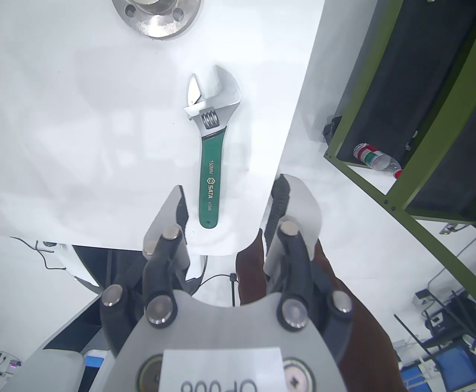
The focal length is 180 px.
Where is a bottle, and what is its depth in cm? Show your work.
Pixel: (374, 158)
Opposite edges: (373, 169), (382, 152)
Apparent span = sqrt((382 - 373)**2 + (169 - 152)**2) = 19 px
Real span ~ 6.3 cm
Distance = focal length * real span / apparent span = 180 * 6.3 / 19 = 59.7 cm
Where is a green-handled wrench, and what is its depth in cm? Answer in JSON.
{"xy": [212, 113], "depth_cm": 13.6}
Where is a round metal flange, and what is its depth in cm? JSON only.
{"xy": [161, 19], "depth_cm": 10.6}
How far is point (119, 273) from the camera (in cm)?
67.9
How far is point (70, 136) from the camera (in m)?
0.153
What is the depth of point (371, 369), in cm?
29.4
